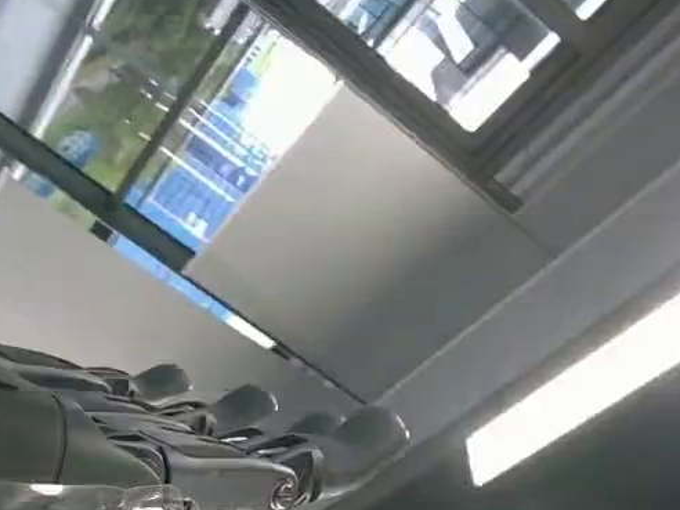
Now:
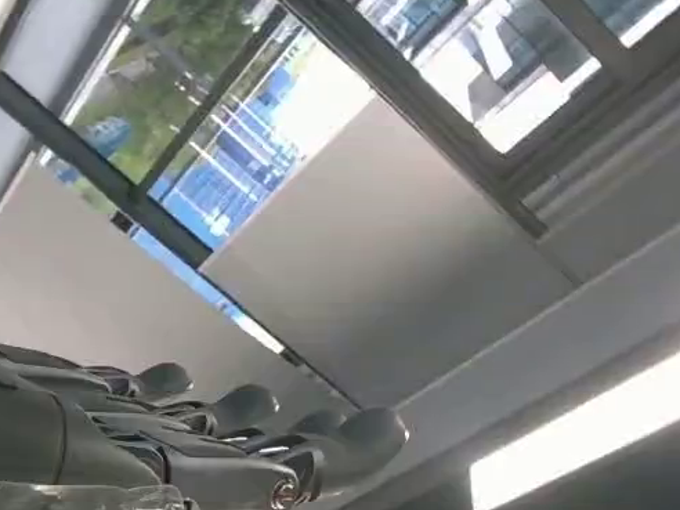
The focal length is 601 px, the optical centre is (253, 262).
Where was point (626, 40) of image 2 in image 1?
[581, 14]
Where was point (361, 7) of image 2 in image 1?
[321, 1]
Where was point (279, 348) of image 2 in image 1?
[270, 344]
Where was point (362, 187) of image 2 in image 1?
[338, 177]
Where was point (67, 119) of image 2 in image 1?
[36, 133]
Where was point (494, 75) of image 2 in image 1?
[455, 59]
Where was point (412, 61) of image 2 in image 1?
[376, 50]
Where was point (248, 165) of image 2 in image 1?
[220, 168]
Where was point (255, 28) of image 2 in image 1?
[215, 31]
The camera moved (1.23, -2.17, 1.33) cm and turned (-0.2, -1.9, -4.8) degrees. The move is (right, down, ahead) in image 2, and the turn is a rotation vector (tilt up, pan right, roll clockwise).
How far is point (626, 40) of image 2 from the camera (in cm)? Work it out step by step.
Same point in image 1: (581, 14)
Lens distortion: small
Without the rotation = (581, 14) rotated by (0.2, 1.9, 4.8) degrees = (628, 36)
Shift in y = 36 − 40 = -4 px, too small to triangulate
Depth ≈ 228.2 cm
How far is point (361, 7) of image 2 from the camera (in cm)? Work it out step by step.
Same point in image 1: (321, 1)
Lens distortion: small
Without the rotation = (321, 1) rotated by (0.2, 1.9, 4.8) degrees = (363, 5)
Shift in x = 363 − 361 = 2 px, too small to triangulate
Depth ≈ 246.2 cm
